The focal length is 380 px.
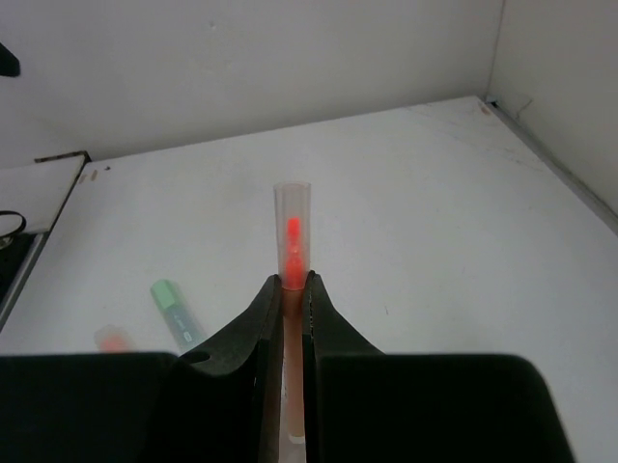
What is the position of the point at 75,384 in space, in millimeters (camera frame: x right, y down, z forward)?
(-20, 13, 32)

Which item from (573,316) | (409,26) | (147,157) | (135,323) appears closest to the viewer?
(573,316)

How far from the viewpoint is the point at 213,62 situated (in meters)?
0.596

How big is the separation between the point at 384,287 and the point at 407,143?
0.277m

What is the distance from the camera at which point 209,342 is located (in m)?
0.084

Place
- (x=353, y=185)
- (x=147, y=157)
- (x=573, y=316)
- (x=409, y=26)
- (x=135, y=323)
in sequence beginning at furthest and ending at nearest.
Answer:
(x=147, y=157)
(x=409, y=26)
(x=353, y=185)
(x=135, y=323)
(x=573, y=316)

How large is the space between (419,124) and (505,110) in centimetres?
16.4

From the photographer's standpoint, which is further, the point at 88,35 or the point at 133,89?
the point at 133,89

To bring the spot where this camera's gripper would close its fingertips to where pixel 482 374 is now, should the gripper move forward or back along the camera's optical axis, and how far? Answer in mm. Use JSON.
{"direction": "back", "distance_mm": 117}

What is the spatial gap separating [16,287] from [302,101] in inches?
19.56

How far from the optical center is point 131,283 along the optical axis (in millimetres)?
449

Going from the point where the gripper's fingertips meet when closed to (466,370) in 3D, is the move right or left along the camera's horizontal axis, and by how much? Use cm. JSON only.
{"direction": "right", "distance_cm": 1.8}

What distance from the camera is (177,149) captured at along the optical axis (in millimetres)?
653

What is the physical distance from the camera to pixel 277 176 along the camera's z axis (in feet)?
1.846

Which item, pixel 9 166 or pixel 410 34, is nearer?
pixel 410 34

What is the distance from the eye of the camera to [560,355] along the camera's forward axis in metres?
0.330

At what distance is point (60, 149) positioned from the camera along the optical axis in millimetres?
658

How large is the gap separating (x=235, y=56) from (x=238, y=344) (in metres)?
0.605

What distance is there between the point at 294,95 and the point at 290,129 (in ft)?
0.191

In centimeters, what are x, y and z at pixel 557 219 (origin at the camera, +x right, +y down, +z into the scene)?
(28.8, -1.7, 44.2)

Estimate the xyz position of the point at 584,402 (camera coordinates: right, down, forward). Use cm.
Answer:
(21.9, 13.5, 30.2)

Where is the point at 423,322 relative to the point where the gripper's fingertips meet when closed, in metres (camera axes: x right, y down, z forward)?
(0.114, 0.066, 0.219)

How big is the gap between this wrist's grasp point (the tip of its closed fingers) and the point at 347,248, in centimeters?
30.2

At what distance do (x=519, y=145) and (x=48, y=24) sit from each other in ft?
2.276

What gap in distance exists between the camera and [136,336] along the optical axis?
39.6cm

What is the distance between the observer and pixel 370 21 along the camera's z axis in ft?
1.934

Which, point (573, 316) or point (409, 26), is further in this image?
point (409, 26)
